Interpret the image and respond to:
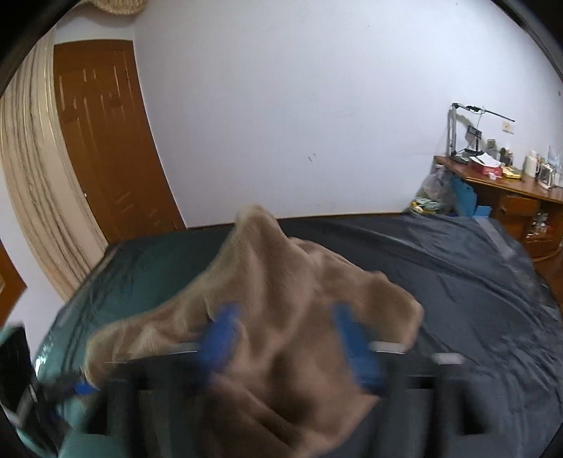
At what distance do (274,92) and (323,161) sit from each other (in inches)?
21.35

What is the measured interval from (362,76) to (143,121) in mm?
1480

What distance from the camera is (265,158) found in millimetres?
1337

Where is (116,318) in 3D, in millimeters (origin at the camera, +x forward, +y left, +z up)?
(359, 365, -156)

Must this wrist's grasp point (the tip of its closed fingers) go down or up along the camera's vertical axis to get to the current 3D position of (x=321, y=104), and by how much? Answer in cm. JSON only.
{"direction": "up", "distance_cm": 88.6}

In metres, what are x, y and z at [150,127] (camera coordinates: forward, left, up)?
(1.213, 0.973, 0.877)

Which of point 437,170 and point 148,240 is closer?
point 148,240

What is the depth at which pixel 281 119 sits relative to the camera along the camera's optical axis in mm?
1171

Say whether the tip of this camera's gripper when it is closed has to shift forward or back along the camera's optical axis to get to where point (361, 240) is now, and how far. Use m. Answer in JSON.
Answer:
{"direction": "forward", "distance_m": 0.279}

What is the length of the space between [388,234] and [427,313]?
0.636ft

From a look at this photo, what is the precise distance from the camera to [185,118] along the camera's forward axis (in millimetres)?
1184

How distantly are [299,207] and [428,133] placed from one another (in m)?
1.080

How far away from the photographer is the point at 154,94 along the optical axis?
3.475 ft

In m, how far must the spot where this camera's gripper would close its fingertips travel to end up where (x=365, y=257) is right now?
0.284

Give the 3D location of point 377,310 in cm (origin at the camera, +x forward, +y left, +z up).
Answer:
(22.8, -10.9, -7.3)

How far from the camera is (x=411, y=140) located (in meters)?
1.121

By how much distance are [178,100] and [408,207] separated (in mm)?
1797

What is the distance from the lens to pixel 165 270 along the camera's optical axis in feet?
1.547

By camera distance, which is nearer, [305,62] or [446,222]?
[446,222]

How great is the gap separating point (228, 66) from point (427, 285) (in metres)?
1.456

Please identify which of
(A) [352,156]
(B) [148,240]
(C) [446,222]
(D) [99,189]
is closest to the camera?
(C) [446,222]

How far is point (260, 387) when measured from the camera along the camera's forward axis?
178mm

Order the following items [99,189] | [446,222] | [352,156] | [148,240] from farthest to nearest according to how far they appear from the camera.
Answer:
[352,156]
[99,189]
[148,240]
[446,222]

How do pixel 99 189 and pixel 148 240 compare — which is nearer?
pixel 148 240

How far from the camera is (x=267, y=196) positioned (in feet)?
4.955

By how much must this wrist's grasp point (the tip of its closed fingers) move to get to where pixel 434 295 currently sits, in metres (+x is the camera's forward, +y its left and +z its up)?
(0.140, -0.229, -0.038)

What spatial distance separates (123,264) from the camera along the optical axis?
52.4 centimetres
